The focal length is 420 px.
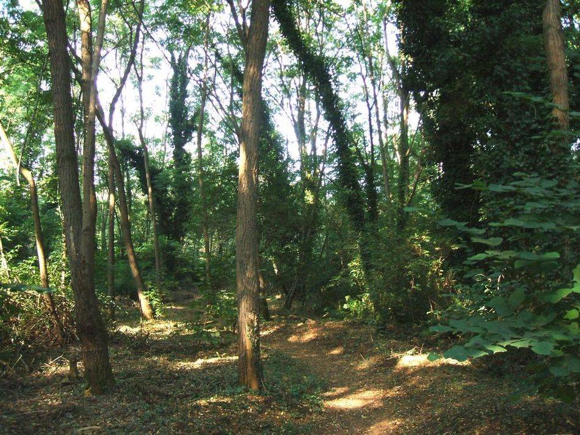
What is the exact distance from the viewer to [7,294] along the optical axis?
7.04 metres

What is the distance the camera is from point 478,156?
8.77 m

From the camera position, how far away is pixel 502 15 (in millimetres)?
8727

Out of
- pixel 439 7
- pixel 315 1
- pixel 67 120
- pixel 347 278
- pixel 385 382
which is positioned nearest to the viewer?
pixel 67 120

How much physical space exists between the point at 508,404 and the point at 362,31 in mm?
15528

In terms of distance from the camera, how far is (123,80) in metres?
12.1

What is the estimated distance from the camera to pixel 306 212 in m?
16.4

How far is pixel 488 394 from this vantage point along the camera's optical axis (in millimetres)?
5832

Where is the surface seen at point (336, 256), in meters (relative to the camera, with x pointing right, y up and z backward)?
(1.82, -1.51, -16.23)

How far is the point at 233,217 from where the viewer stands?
15867mm

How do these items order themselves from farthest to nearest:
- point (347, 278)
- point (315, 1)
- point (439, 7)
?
point (315, 1), point (347, 278), point (439, 7)

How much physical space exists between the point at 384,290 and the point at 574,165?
7.10 m

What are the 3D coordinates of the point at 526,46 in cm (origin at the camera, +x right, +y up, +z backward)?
(485, 351, -854)

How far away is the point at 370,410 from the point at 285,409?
1474mm

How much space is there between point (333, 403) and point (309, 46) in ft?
43.7

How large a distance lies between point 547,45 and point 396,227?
568 cm

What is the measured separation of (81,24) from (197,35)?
382 inches

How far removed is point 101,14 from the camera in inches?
291

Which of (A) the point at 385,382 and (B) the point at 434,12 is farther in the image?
(B) the point at 434,12

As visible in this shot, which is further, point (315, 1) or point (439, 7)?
point (315, 1)

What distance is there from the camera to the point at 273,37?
1916cm

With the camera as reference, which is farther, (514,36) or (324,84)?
(324,84)

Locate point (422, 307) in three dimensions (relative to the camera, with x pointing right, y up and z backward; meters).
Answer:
(3.59, -2.44, -11.27)
